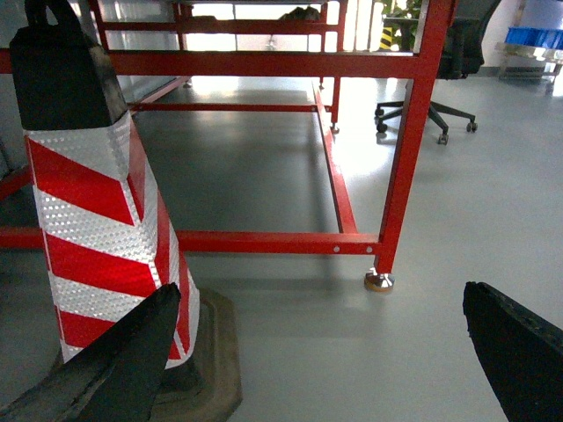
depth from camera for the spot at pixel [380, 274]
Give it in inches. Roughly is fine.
36

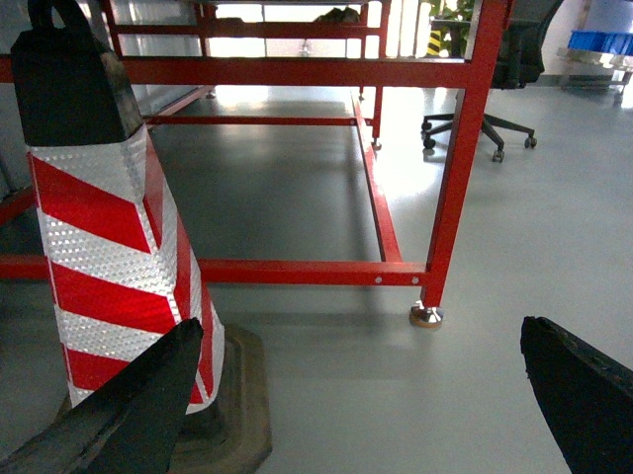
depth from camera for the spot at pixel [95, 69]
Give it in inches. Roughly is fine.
16

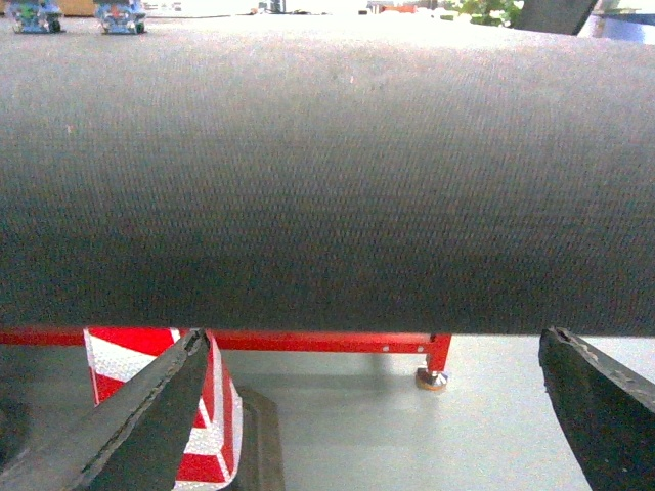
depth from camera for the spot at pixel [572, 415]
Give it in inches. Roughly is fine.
3

